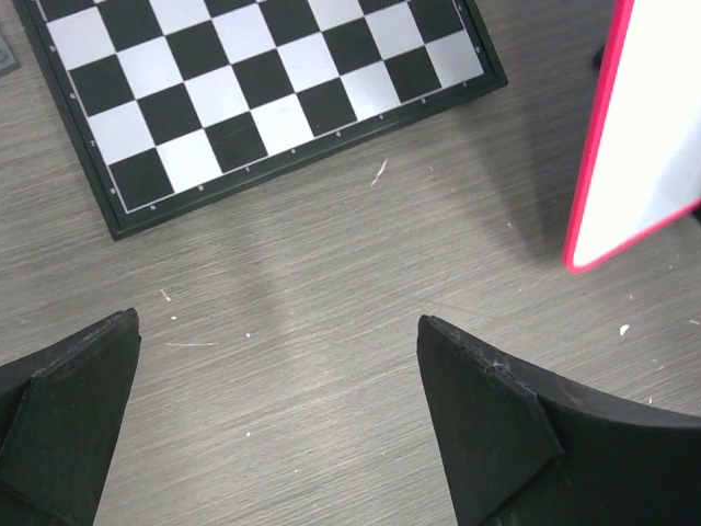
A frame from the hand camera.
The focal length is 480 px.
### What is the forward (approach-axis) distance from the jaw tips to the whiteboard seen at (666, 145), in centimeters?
16.9 cm

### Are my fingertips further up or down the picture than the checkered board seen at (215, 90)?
down

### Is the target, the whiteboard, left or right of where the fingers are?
right

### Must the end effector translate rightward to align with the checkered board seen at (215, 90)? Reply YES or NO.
NO

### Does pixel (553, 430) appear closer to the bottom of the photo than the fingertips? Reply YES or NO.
YES

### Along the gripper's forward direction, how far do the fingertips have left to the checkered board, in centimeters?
22.7 cm

